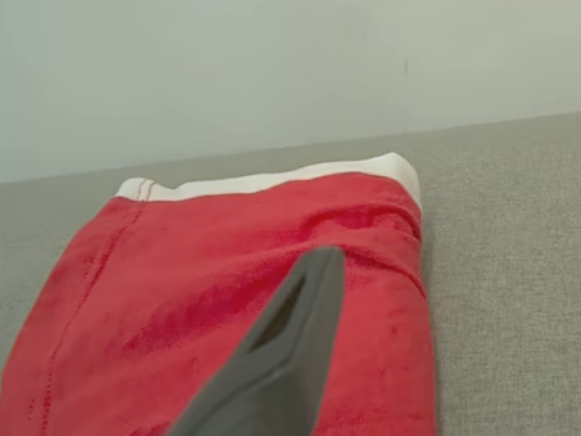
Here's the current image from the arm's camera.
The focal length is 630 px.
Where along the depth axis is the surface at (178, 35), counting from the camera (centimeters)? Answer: Its depth is about 72.4 cm.
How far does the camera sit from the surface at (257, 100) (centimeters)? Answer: Roughly 73.2 cm.
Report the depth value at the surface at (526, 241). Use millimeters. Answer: 305 mm from the camera.
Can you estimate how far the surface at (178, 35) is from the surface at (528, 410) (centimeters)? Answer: Approximately 60.0 cm.
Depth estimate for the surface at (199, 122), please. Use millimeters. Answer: 770 mm.
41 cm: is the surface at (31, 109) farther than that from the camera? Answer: Yep.
